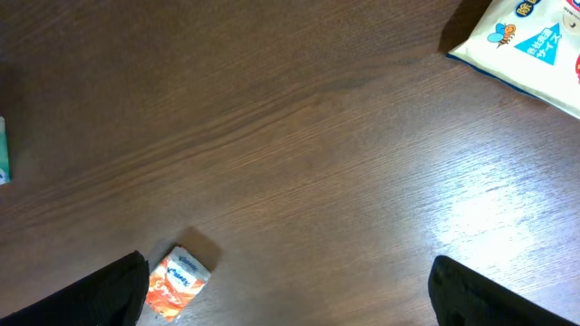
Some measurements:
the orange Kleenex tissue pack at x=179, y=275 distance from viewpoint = 0.333 m
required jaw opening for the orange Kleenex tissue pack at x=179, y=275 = 0.056 m
